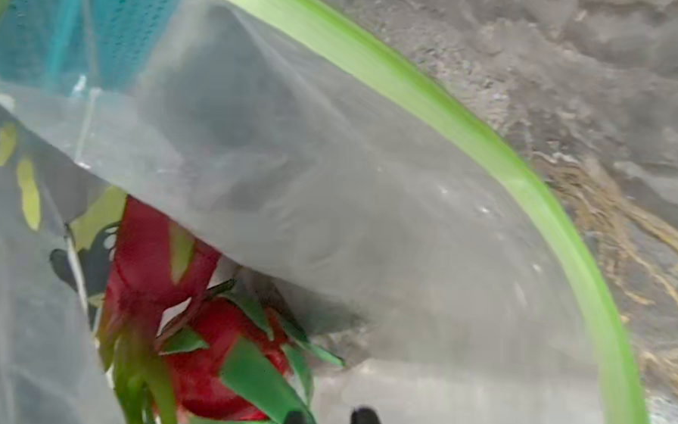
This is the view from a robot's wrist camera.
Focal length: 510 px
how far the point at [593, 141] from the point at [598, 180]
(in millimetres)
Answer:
15
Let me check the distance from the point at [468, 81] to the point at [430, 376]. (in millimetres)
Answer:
162
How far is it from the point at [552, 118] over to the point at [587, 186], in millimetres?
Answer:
28
